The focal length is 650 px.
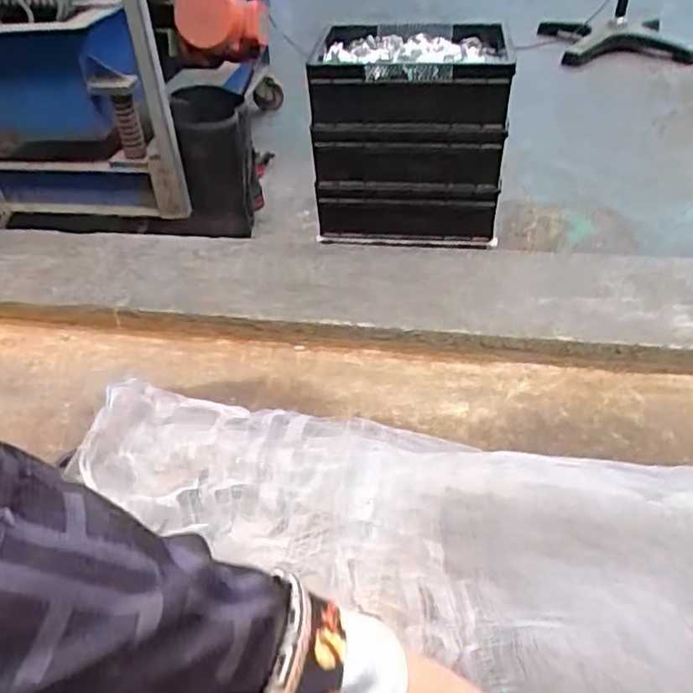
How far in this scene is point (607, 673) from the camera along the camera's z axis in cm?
45.2

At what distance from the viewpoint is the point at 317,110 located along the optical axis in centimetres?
103.6

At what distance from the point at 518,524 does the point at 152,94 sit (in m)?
1.013

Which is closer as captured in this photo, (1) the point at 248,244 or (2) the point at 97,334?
(2) the point at 97,334

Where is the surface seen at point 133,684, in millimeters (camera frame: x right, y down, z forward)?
(-50, 80, 153)

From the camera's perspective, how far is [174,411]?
67.0cm

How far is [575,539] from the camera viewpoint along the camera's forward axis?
525 millimetres

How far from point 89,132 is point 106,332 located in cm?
48.7

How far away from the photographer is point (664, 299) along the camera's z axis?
0.903 metres

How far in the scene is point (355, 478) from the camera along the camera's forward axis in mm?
549

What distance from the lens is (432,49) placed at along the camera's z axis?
3.536ft

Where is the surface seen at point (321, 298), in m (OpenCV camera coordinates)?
(-0.036, -0.070, 0.946)

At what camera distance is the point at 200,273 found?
1.042 metres

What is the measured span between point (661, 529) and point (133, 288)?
2.702 ft

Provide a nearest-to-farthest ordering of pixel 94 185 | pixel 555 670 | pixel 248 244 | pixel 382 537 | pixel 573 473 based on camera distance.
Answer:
pixel 555 670 → pixel 382 537 → pixel 573 473 → pixel 248 244 → pixel 94 185

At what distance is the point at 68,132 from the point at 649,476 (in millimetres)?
1181

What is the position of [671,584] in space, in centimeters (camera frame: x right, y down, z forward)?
(25.0, 18.3, 50.0)

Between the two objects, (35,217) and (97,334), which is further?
(35,217)

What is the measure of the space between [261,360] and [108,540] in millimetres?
772

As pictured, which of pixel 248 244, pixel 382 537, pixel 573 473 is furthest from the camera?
pixel 248 244

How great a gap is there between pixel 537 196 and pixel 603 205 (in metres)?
0.153

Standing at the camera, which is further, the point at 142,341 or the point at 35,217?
the point at 35,217

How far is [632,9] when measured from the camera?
7.339 ft
